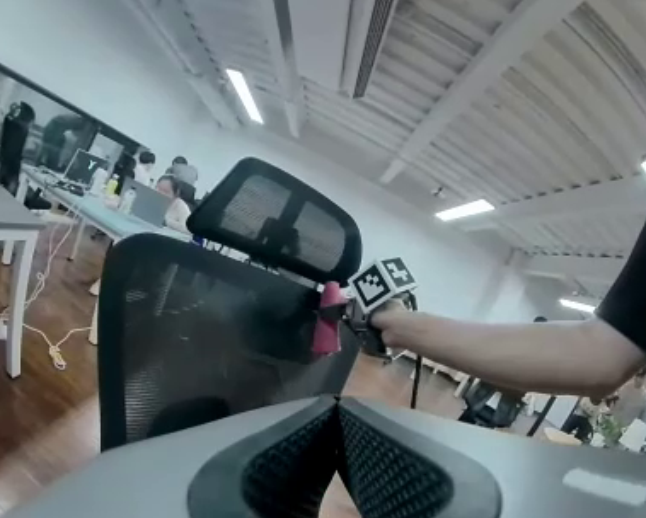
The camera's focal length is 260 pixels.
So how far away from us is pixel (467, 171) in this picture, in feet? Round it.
10 feet, roughly.
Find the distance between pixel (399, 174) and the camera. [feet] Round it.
14 feet.
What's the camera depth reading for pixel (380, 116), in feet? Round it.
Depth: 10 feet.
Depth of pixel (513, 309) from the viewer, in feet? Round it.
Looks like 13 feet.
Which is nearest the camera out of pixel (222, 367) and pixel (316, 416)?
Pixel (316, 416), it seems.
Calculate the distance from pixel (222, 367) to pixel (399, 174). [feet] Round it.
It comes to 15 feet.
